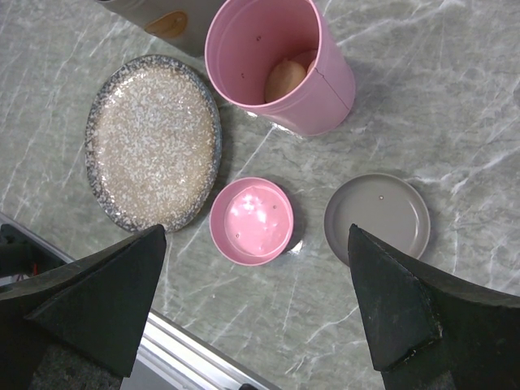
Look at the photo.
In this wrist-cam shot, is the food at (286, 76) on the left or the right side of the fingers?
I'm going with right.

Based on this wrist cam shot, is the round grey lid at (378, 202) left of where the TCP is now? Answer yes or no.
No

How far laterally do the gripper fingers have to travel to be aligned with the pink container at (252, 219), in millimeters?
14 mm left, roughly.

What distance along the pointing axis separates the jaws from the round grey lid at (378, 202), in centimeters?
Approx. 14.9 cm.

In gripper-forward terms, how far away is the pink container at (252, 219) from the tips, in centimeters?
Around 16.5 cm to go.

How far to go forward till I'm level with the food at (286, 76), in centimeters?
26.3 cm.

